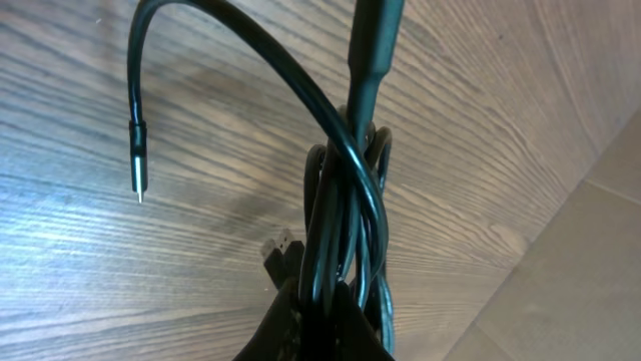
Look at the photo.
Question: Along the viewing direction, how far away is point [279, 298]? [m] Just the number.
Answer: 0.078

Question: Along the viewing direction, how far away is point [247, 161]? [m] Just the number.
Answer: 0.227

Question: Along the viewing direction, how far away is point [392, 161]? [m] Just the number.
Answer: 0.310

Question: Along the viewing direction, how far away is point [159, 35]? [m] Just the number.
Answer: 0.164

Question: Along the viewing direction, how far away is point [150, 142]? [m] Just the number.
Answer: 0.187

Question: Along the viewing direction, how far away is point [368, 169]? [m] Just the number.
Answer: 0.080

